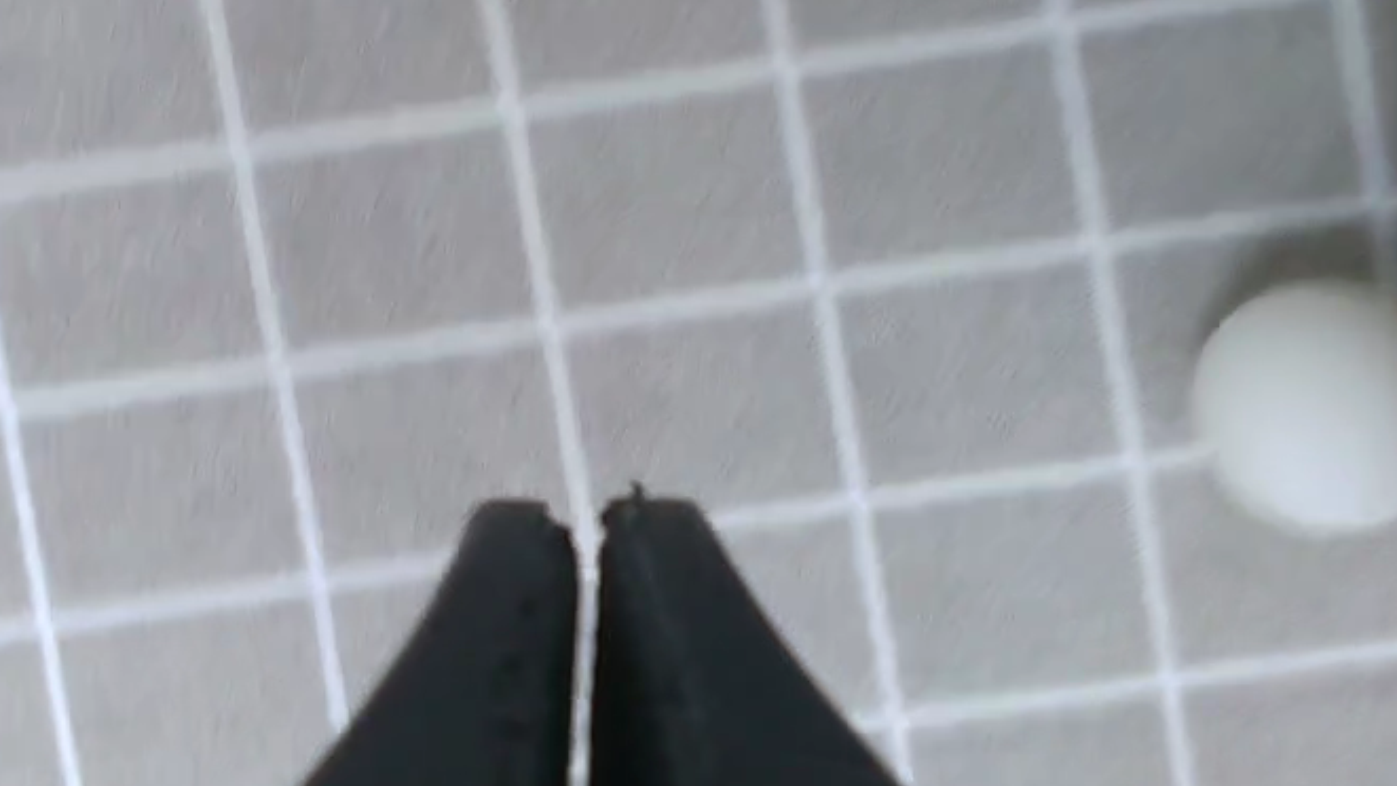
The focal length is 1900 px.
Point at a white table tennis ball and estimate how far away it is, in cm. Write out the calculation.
Pixel: (1328, 408)
Opposite edges: (1306, 281), (1348, 531)
Size in the image = sqrt((1348 - 1306)^2 + (531 - 281)^2) = 254 px
Actual size ≈ 4.1 cm
Distance = focal length * actual size / size in the image = 1900 * 4.1 / 254 = 30.7 cm
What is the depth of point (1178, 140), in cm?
32.1
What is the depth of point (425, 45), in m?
0.321
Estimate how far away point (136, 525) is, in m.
0.326
